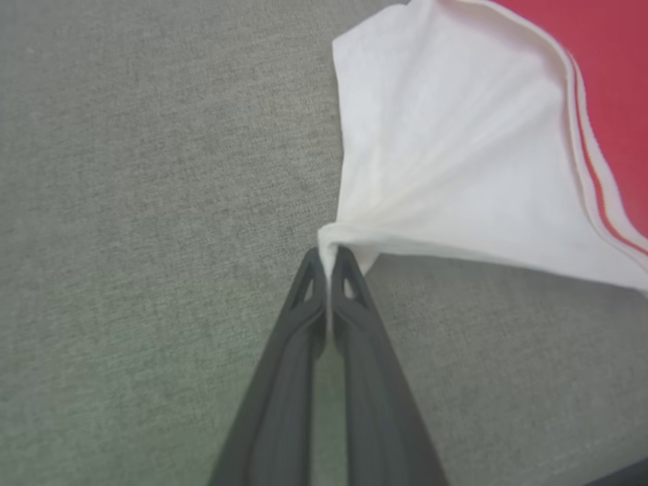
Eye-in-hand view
Query: what depth is point (196,423) at
Answer in cm.
Result: 11.0 cm
Query: Is point (277,75) nearer to the camera than point (520,395), or the other way round?
Result: Point (520,395)
Query: camera to point (140,425) distance pls
Answer in cm.
Result: 11.1 cm
